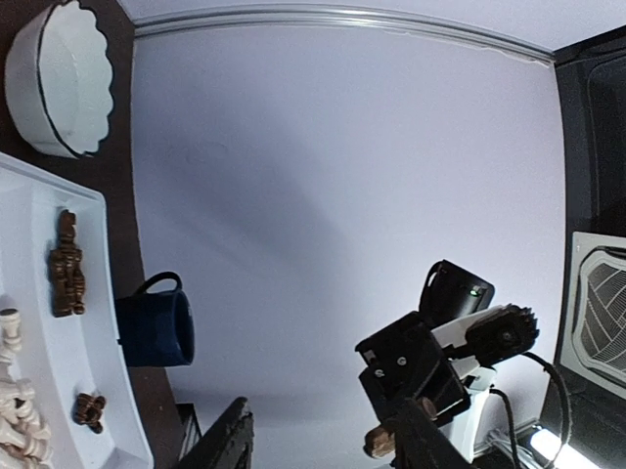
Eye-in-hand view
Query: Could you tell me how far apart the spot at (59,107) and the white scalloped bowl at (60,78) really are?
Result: roughly 0.028 meters
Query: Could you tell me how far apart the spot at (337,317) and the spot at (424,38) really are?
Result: roughly 0.582 meters
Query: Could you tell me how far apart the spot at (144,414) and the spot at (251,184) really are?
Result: roughly 0.389 meters
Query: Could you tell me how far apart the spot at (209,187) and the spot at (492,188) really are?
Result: roughly 0.558 meters
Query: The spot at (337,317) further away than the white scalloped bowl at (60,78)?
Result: yes
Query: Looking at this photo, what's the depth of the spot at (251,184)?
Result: roughly 0.533 meters
